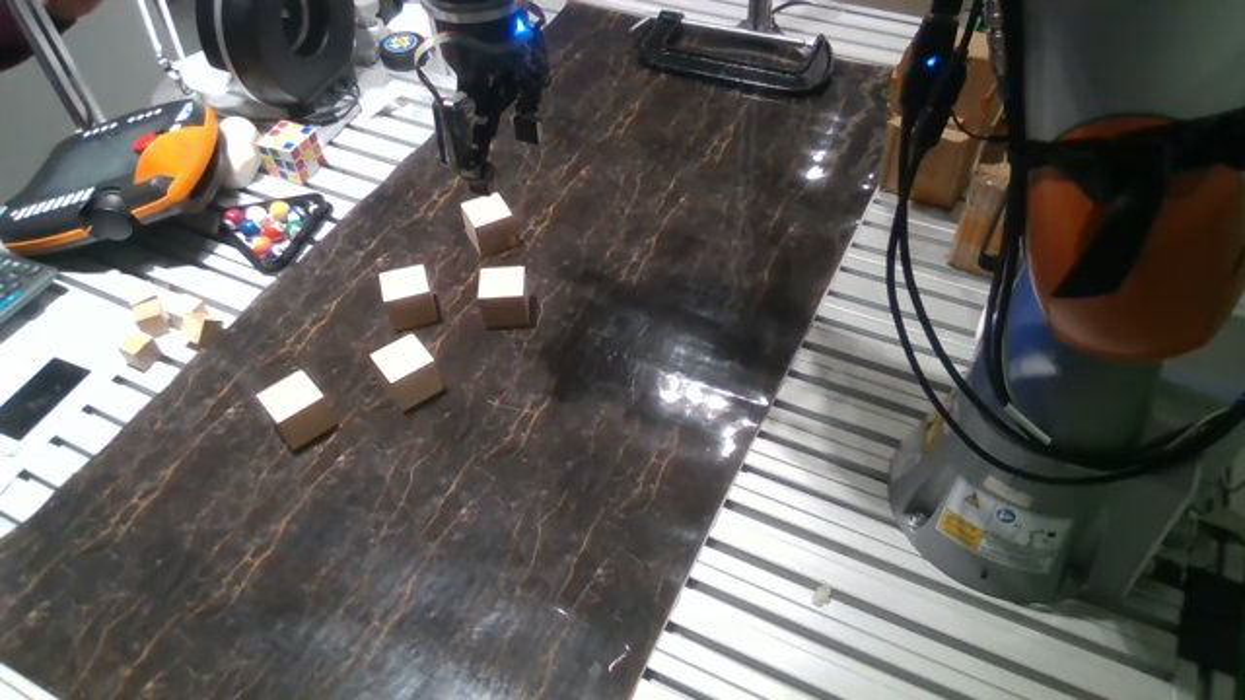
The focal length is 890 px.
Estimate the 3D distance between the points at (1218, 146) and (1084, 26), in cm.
8.9
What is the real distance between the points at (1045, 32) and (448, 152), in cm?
47.2
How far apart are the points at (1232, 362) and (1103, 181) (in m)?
0.14
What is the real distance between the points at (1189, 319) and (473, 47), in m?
0.53
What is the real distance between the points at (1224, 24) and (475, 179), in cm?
55.1
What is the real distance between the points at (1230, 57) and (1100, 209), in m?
0.09
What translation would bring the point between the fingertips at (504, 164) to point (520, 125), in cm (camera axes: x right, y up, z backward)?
1.3, 4.1, -1.6
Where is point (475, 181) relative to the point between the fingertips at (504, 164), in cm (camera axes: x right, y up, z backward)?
-1.9, -2.6, 4.9
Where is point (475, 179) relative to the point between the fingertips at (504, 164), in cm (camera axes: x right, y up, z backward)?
-1.9, -2.4, 5.0
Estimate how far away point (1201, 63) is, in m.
0.43
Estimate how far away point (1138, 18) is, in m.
0.43
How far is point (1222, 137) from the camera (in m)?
0.44
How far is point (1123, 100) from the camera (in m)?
0.45
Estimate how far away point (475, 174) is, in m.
0.78
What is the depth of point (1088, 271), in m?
0.48
